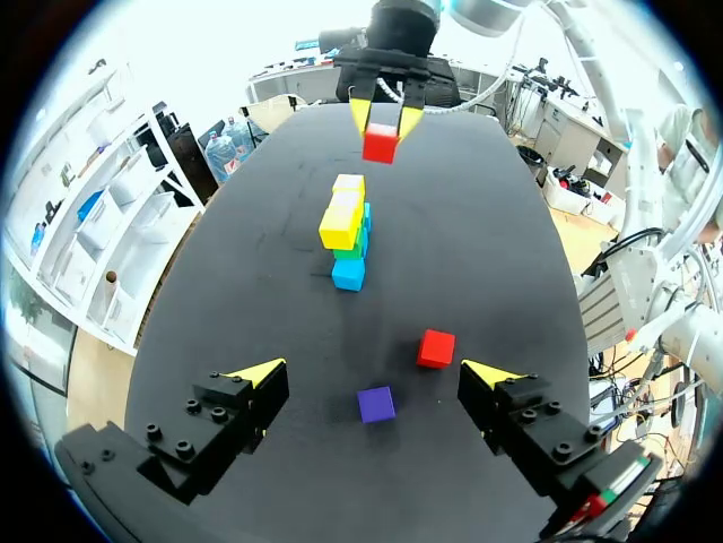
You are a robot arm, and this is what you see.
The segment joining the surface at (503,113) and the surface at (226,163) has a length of 2.8 m.
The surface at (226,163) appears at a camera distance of 1.6 m.
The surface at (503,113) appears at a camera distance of 1.8 m.
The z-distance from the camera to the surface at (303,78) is 2.2 m.
